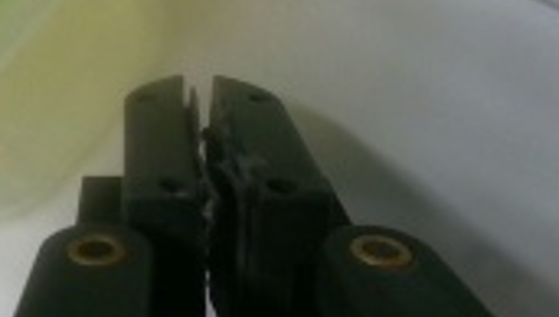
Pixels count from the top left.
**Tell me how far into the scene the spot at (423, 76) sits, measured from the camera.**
about 13 centimeters

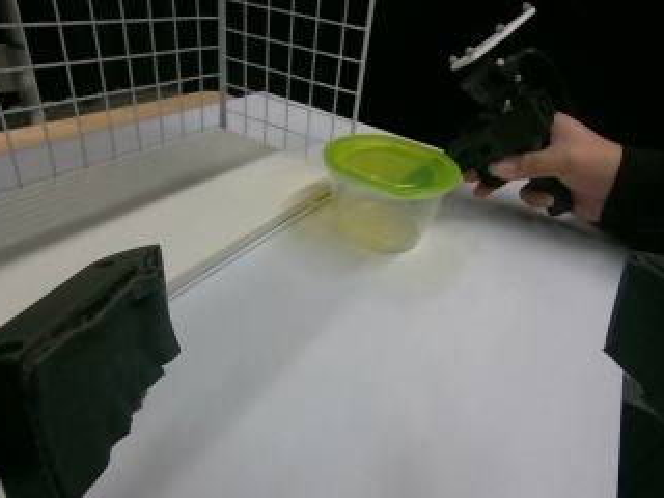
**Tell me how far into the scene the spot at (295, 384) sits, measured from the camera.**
about 23 centimeters

